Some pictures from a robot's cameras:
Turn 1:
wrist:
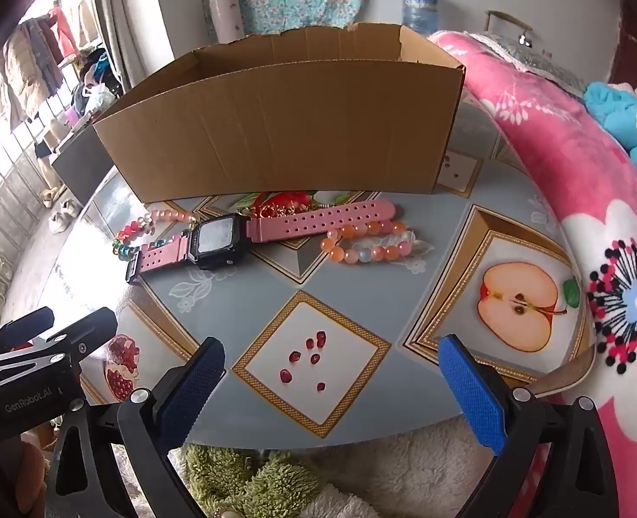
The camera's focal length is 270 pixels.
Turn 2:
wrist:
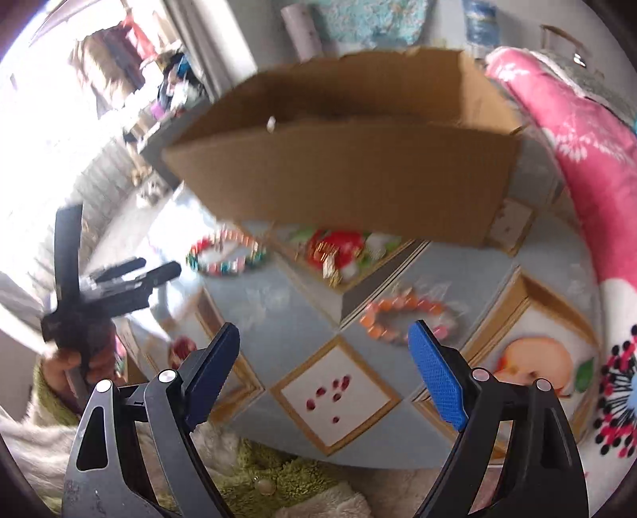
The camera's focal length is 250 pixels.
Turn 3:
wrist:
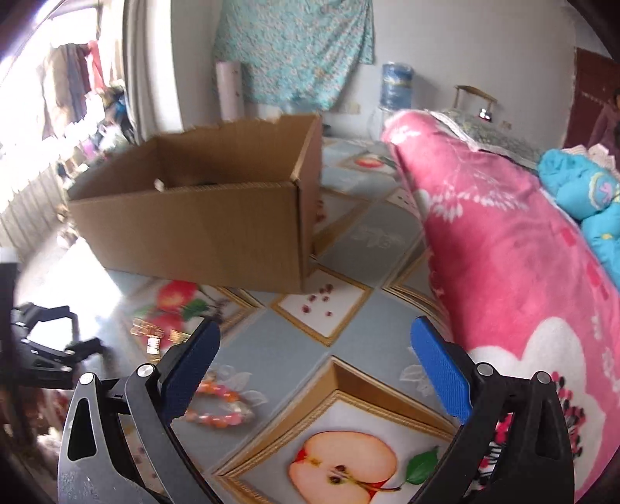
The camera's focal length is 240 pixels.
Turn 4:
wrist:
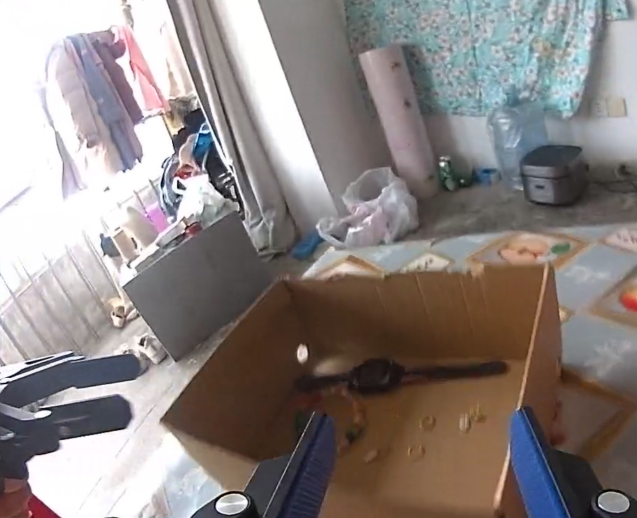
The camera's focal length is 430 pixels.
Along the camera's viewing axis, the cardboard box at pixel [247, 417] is 41.1 cm out.
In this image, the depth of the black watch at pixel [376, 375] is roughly 41.2 cm.
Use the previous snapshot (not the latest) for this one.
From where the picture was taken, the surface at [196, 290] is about 20.1 cm away.
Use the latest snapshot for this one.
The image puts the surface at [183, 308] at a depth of 165.3 cm.
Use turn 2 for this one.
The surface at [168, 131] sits 104.3 cm from the camera.
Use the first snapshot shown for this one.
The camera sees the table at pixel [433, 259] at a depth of 14.6 cm.
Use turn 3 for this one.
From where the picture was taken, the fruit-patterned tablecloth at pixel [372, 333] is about 16.7 cm away.
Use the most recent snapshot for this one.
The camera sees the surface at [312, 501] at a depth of 8.6 cm.
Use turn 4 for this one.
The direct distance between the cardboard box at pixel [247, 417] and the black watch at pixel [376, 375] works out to 13.9 cm.
